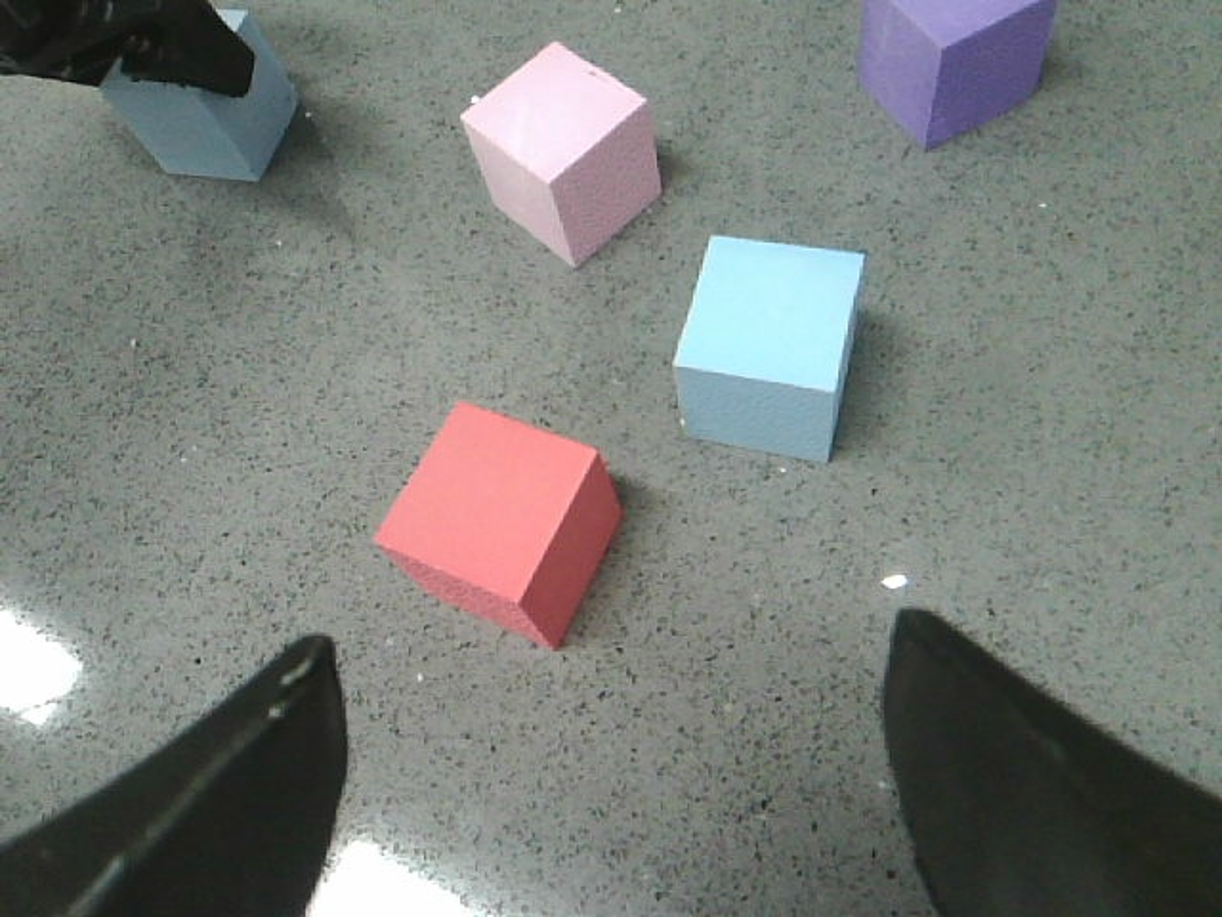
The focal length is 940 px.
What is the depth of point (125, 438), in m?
0.445
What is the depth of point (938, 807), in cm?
10.0
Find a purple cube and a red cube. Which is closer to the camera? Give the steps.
Purple cube: at (948, 65), depth ≈ 40.3 cm
Red cube: at (503, 524), depth ≈ 32.5 cm
Comparison: 32.5 < 40.3
Closer: red cube
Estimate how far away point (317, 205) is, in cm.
49.7
